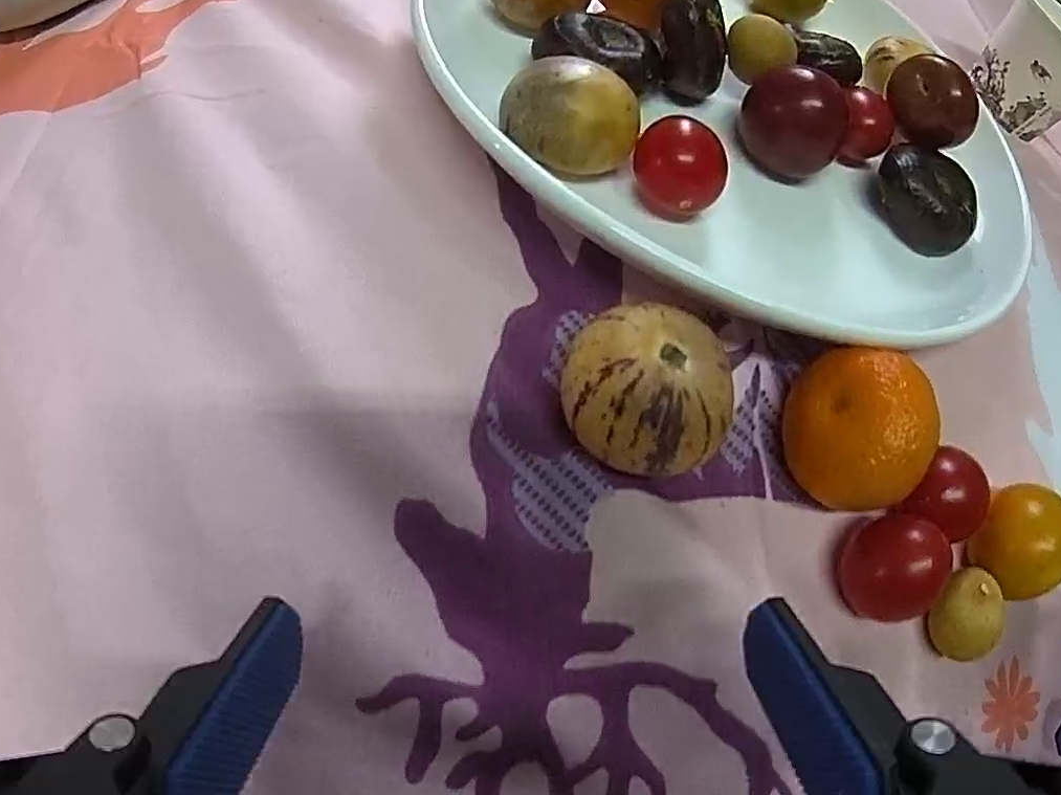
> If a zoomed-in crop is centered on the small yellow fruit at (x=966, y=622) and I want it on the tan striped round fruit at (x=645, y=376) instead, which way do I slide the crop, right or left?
left
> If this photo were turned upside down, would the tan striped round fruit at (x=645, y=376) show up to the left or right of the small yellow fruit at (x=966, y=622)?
right
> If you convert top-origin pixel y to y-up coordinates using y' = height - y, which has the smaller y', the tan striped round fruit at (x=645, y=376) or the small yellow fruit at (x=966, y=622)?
the small yellow fruit
